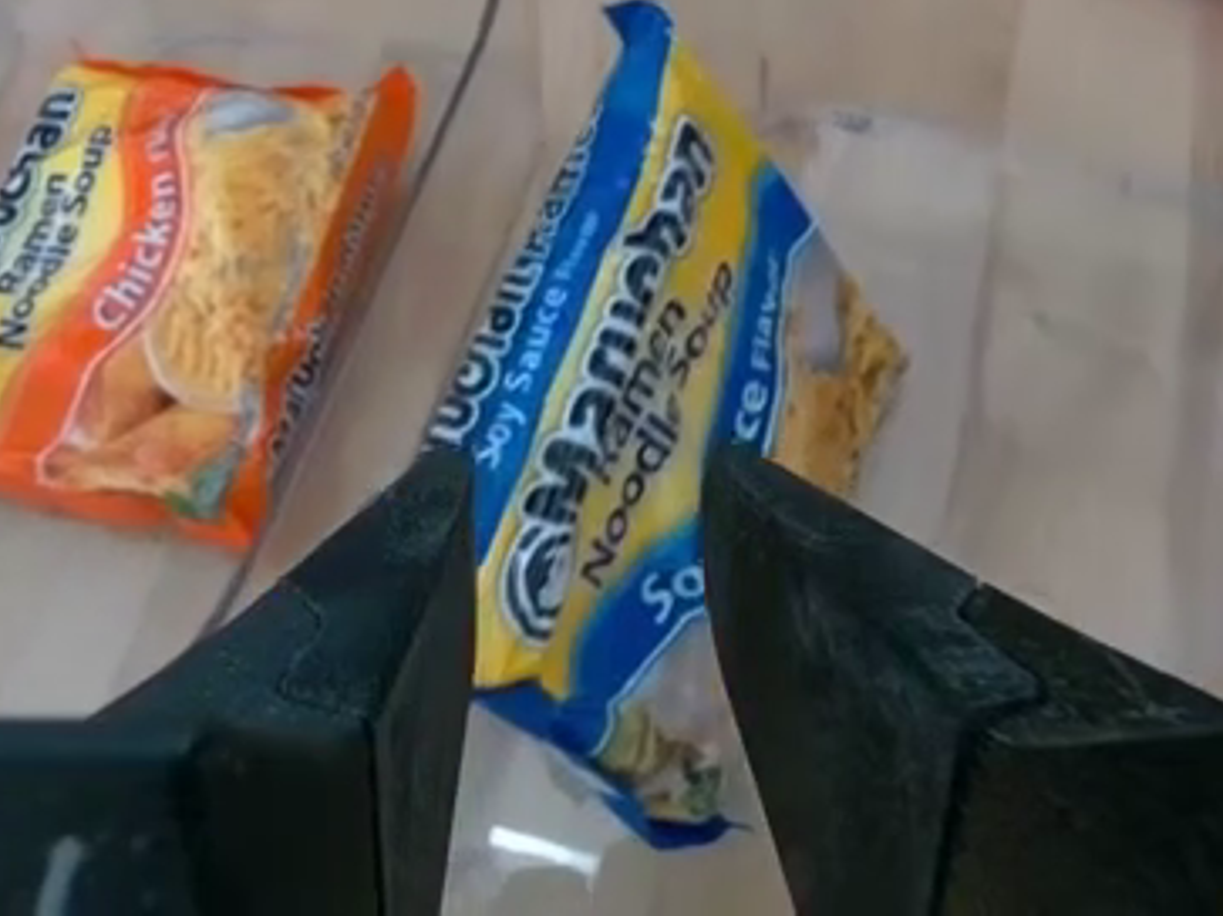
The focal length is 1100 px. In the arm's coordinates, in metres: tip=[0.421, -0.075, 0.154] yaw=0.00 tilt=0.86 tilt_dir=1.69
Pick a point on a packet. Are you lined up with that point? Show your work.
Packet: pixel (641, 432)
Where the gripper would land, going straight down: (630, 671)
Gap right in the image ~ 0.005 m
Gap up in the image ~ 0.039 m
Image right, in the arm's axes = (cos(yaw), sin(yaw)) = (cos(0.00), sin(0.00)) = (1.000, 0.000)
Image up, in the arm's axes = (-sin(yaw), cos(yaw)) = (0.000, 1.000)
Move = gap right * image right + gap up * image up = 0.005 * (1.000, 0.000) + 0.039 * (0.000, 1.000) = (0.005, 0.039) m
New position = tip + move = (0.421, -0.075) + (0.005, 0.039) = (0.426, -0.036) m
Distance to move = sqrt(0.005**2 + 0.039**2) = 0.039 m
Lined up (within 0.02 m)? 0.039 >= 0.02, so no
